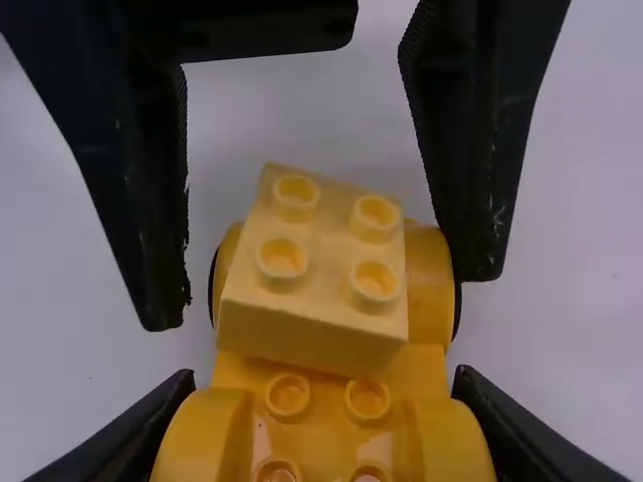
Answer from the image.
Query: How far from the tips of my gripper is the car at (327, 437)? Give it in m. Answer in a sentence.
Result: Measured from the fingertips, the car at (327, 437) is 0.022 m away.
